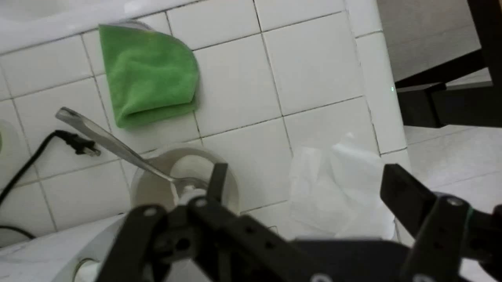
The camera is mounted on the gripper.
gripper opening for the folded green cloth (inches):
4.4
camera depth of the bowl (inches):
13.3
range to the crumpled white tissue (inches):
13.5
